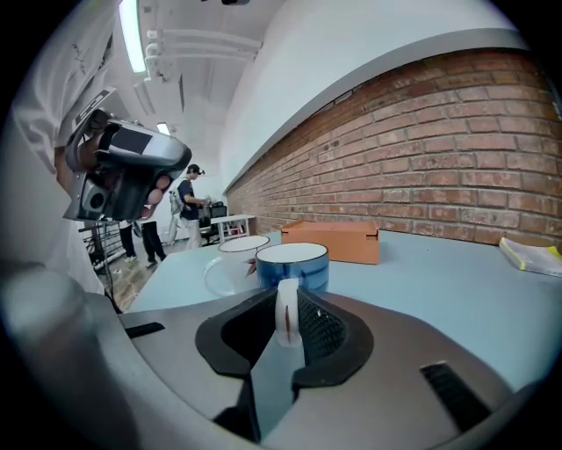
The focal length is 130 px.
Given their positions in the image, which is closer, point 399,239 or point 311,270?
point 311,270

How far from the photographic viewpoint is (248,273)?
0.16 meters

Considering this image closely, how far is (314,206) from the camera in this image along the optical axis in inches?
32.81

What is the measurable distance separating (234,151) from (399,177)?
220.0 centimetres

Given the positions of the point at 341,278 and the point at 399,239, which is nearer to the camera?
the point at 341,278

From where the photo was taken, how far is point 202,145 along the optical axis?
3.43m

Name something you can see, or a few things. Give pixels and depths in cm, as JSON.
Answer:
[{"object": "blue cup", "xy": [291, 264], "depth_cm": 11.4}, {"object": "white cup", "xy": [230, 263], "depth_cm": 15.9}]

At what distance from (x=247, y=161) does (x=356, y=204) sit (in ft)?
4.32

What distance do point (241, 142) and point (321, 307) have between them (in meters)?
2.00

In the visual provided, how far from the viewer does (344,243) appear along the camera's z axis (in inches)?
10.88

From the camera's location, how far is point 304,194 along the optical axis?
903mm

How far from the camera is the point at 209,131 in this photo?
9.450 ft

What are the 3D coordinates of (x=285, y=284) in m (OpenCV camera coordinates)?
(0.001, 0.052, 0.109)

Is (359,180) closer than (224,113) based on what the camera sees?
Yes

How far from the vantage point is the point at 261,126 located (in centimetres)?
102.0

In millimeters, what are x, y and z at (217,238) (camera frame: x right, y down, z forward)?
(-1617, 352, 2969)

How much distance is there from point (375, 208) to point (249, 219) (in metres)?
1.89

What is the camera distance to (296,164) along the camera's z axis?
0.92 m
